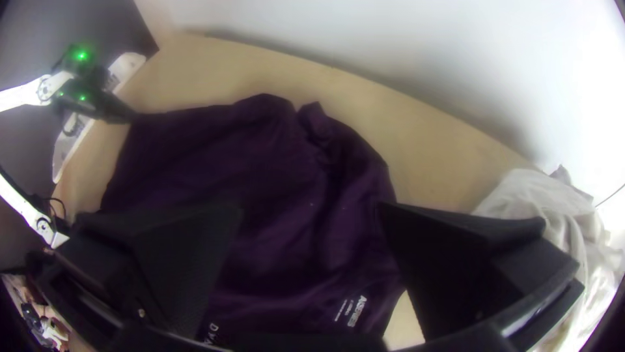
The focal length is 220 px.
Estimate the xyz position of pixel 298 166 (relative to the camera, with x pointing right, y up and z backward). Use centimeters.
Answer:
(-1.7, -2.0, -26.1)

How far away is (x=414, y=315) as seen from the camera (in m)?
0.189

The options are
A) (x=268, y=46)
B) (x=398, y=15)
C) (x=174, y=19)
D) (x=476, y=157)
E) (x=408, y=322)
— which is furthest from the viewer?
(x=174, y=19)

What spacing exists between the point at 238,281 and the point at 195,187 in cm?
14.9

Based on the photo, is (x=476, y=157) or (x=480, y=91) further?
(x=480, y=91)

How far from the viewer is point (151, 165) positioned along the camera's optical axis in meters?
0.317

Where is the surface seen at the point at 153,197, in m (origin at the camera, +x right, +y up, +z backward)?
(-0.249, -0.074, -0.278)

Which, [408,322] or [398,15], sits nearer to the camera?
[408,322]

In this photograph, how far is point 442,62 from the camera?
0.376 metres

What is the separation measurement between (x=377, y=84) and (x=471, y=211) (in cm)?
26.4

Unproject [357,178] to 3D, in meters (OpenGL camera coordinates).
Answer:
(0.046, -0.030, -0.229)

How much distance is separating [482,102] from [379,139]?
292 mm

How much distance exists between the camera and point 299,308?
0.198 meters

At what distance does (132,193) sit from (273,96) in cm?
29.5

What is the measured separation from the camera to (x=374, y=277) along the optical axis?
0.638ft

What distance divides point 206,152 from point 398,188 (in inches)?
11.02

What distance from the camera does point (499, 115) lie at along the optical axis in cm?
36.5

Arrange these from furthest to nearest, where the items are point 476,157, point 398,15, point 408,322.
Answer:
point 398,15 → point 476,157 → point 408,322

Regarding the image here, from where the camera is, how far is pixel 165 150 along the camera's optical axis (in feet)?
1.096

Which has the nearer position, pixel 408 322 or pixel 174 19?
pixel 408 322

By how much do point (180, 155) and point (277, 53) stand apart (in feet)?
0.959

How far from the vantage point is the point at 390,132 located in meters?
0.323

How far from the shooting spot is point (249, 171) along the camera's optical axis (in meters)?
0.290
